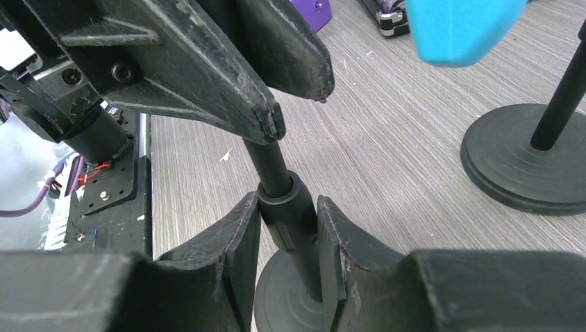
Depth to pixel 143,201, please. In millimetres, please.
Roughly 352 millimetres.

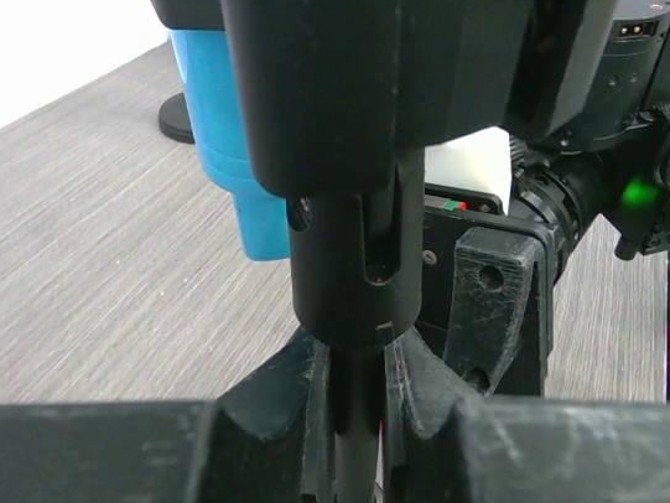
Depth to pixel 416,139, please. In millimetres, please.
Roughly 63 millimetres.

